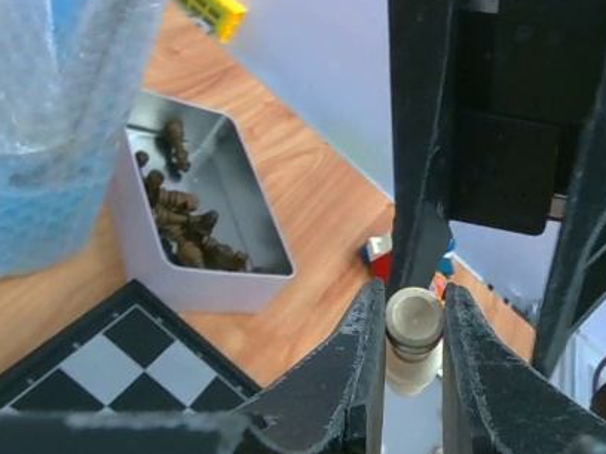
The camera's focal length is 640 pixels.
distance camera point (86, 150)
Approximately 16.4 inches.

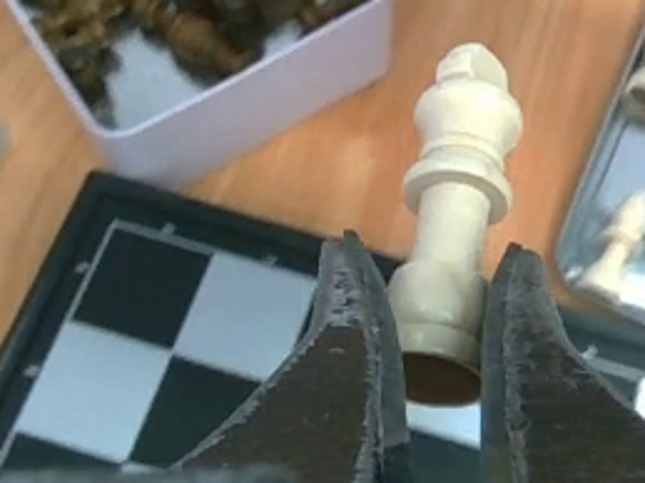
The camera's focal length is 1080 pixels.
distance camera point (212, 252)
Approximately 14.3 inches.

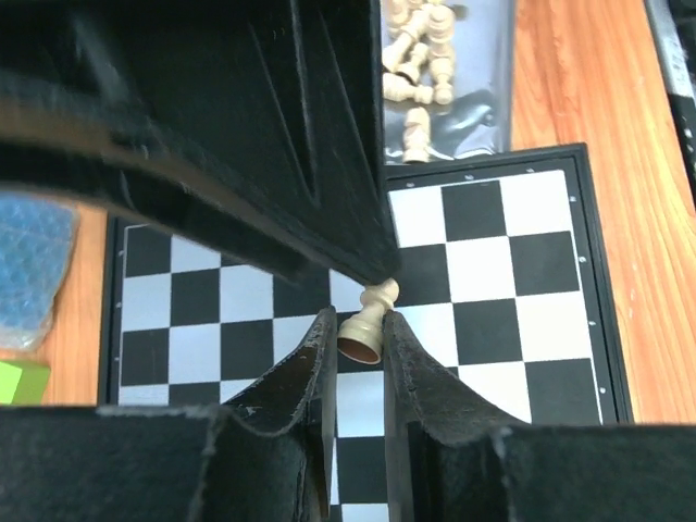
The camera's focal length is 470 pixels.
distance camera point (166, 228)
Approximately 5.7 inches.

